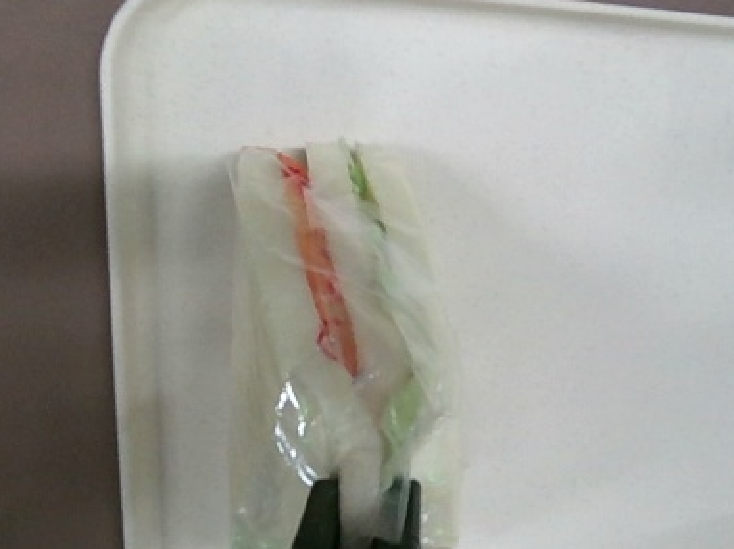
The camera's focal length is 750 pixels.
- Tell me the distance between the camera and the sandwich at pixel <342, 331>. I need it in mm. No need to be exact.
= 187
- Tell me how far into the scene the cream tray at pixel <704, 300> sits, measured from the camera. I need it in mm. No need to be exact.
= 272
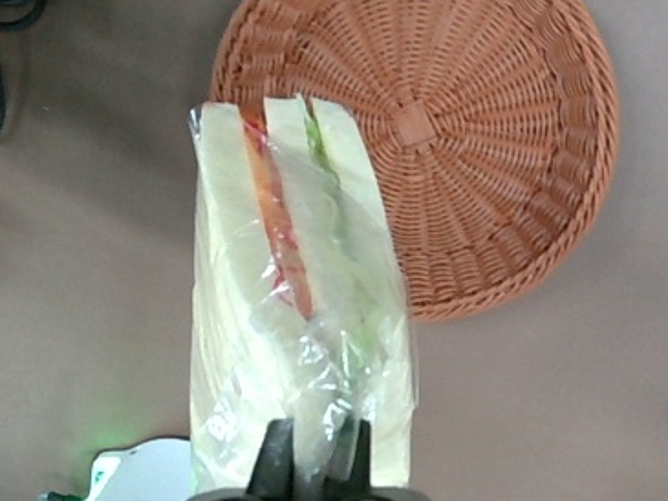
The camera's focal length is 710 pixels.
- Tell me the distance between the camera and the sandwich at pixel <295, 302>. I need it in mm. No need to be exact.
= 170
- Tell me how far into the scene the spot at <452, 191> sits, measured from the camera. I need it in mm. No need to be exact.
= 550
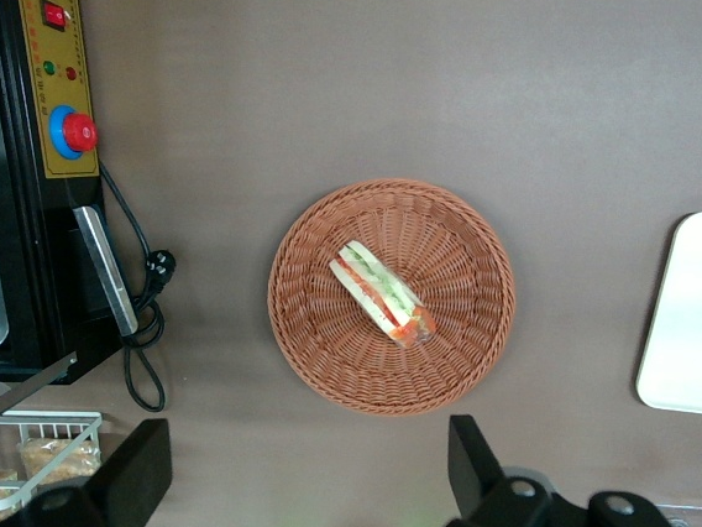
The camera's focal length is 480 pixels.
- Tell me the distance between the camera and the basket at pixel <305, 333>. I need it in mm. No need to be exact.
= 617
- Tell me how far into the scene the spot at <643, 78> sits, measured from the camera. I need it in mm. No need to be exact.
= 547
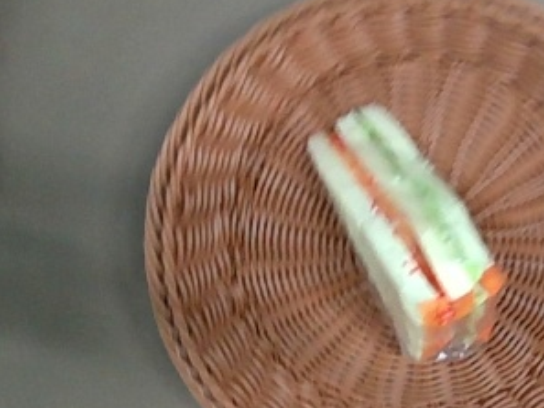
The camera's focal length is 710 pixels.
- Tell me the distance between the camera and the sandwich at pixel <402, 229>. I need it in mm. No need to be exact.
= 325
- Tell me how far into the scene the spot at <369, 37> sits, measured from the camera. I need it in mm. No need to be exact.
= 390
